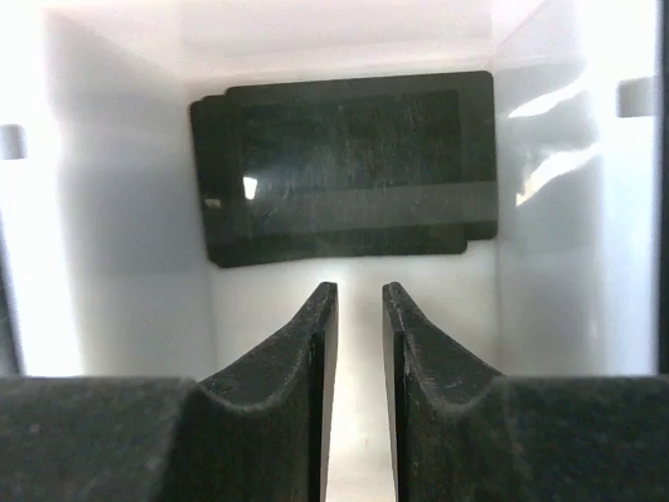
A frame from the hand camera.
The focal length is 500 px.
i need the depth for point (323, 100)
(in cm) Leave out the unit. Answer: 15.5
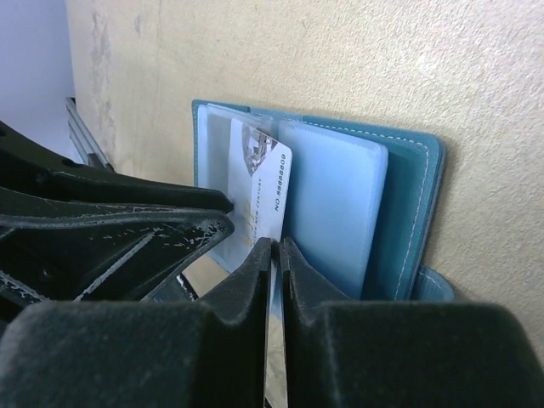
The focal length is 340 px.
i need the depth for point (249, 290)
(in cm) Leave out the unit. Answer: 8.6
